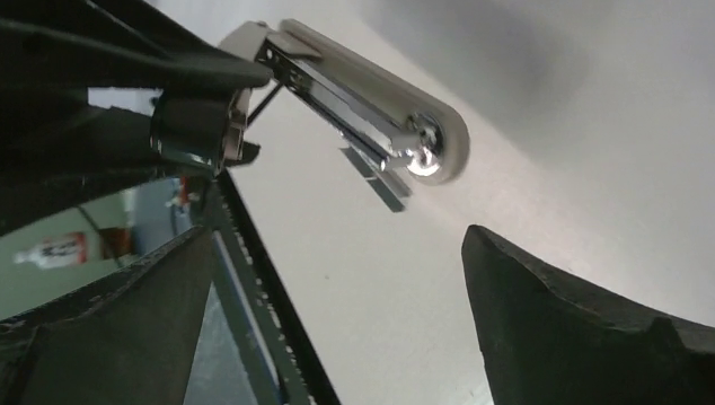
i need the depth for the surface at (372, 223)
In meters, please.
0.333 meters.
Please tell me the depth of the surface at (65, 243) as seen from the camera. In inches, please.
42.6 inches.
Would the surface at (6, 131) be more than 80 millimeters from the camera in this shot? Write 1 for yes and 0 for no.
1
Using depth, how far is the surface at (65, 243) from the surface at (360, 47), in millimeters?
1028 millimeters.
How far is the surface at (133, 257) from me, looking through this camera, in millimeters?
1094 millimeters.
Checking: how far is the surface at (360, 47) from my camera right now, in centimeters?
32.4 centimeters.
